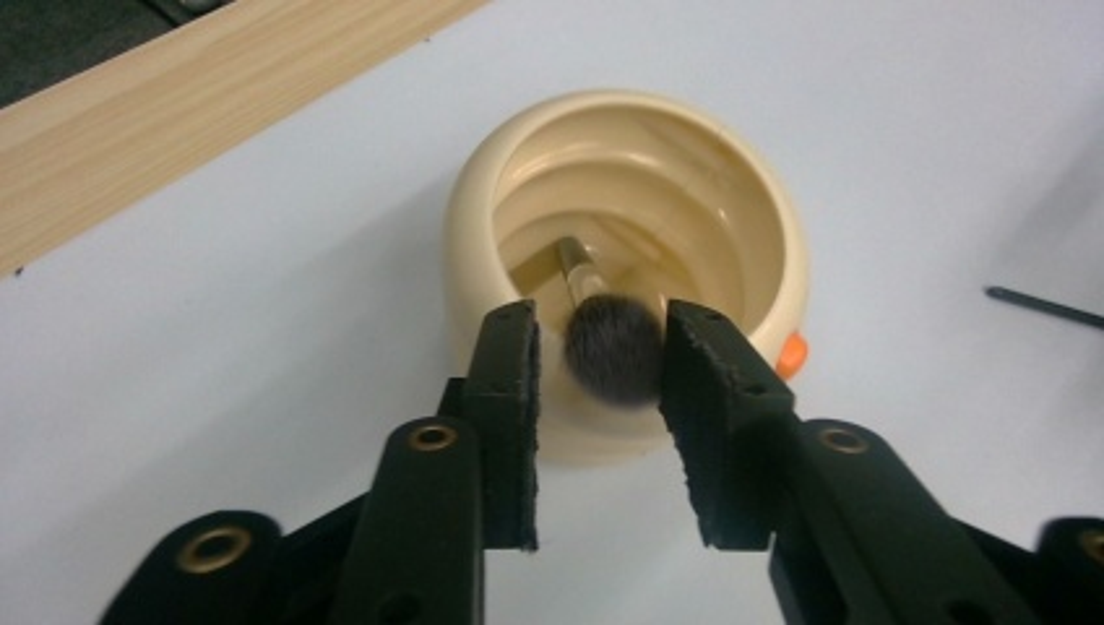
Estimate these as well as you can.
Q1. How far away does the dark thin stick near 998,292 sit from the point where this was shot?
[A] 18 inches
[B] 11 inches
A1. [B] 11 inches

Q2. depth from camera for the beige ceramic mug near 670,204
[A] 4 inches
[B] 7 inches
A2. [B] 7 inches

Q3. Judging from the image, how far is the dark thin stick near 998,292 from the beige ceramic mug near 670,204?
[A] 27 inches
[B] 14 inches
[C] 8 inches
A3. [C] 8 inches

